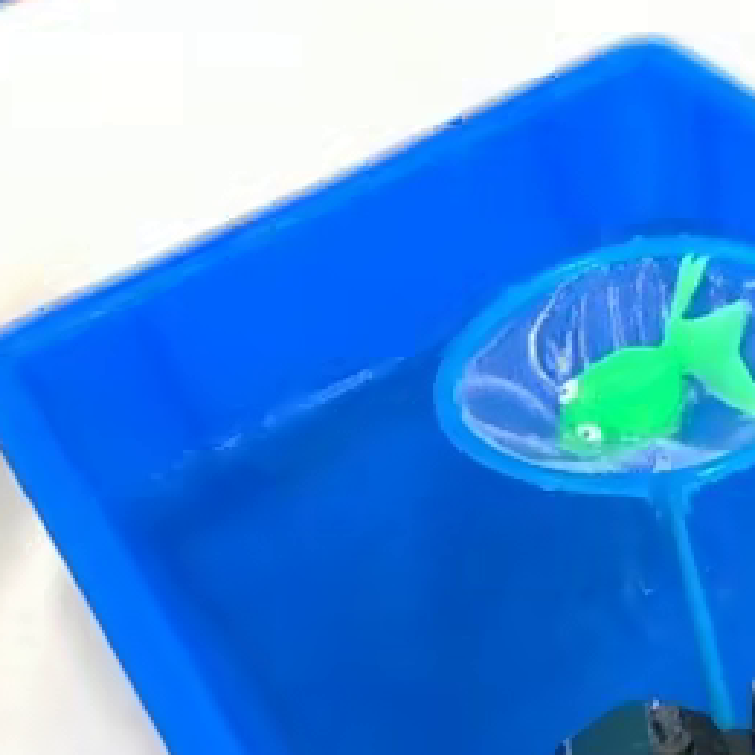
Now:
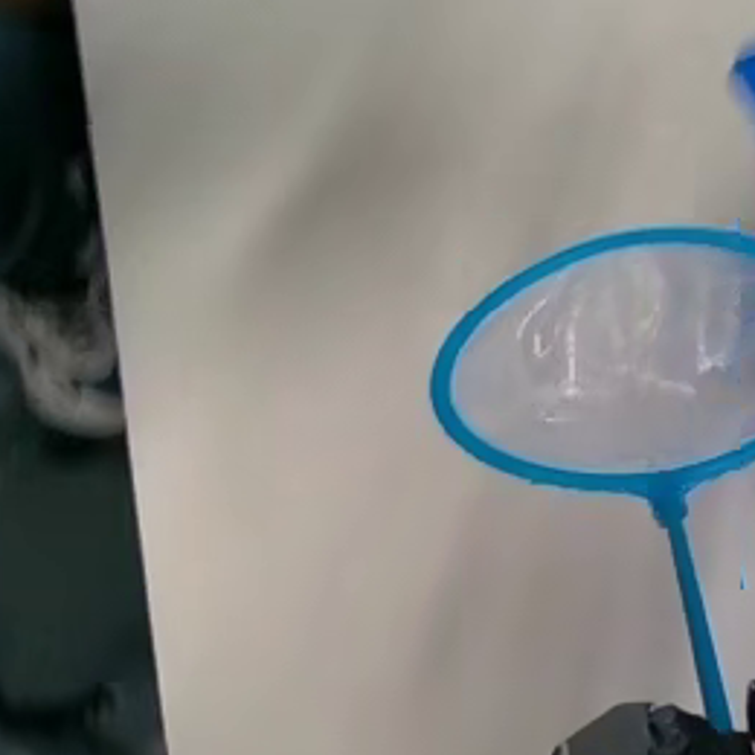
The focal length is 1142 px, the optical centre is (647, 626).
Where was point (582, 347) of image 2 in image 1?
out of view
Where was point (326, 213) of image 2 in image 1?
out of view
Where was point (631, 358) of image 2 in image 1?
out of view
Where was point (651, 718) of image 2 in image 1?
on the gripper
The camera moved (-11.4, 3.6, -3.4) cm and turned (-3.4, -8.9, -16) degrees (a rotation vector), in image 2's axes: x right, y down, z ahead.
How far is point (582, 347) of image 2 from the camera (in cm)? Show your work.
Match in image 1: out of view, so can't triangulate
Depth by eye ≈ 20.6 cm
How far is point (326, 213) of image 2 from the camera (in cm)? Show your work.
Match in image 1: out of view, so can't triangulate
Depth by eye ≈ 43.3 cm
